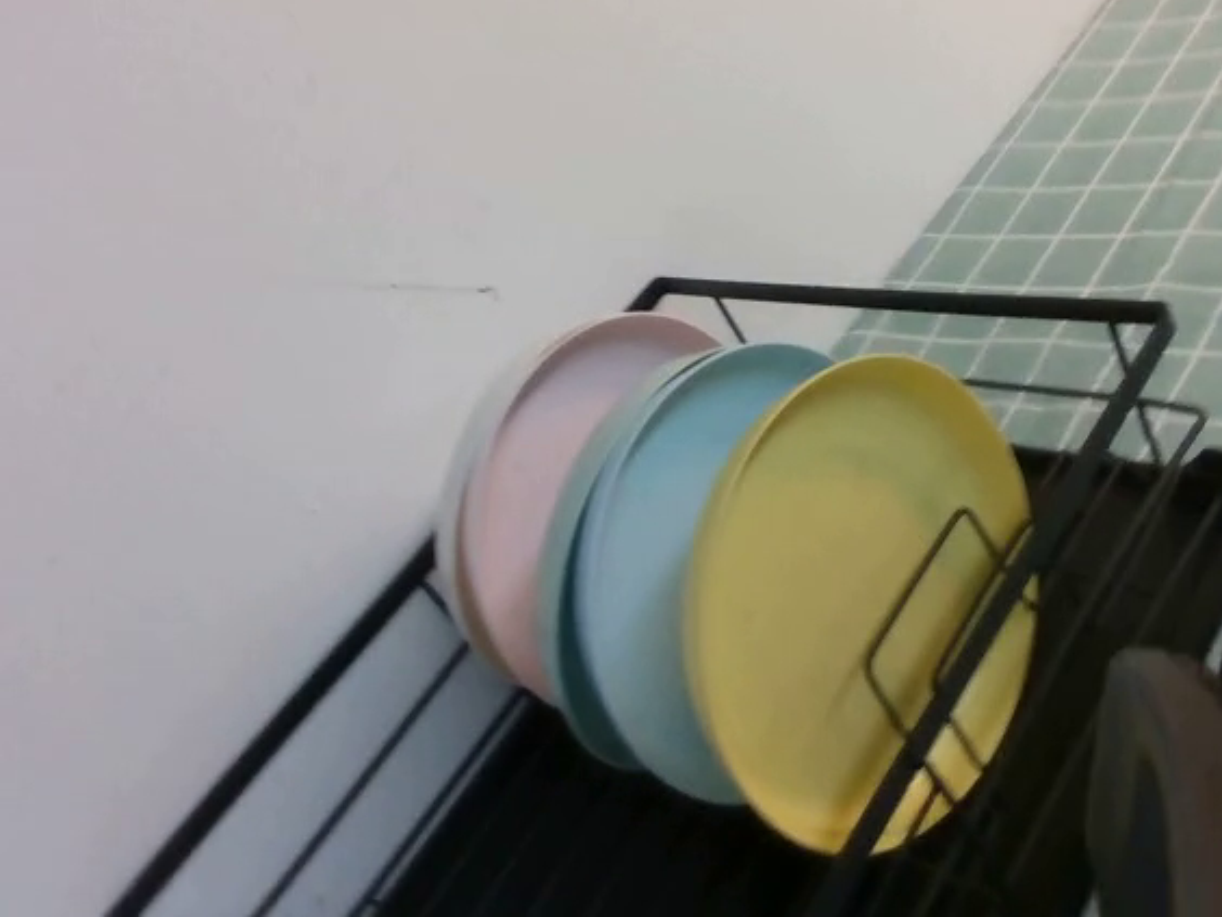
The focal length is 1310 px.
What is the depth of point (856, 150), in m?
0.804
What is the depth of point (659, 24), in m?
0.682
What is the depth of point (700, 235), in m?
0.716
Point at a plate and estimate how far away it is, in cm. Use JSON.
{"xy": [653, 493], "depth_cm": 50.3}
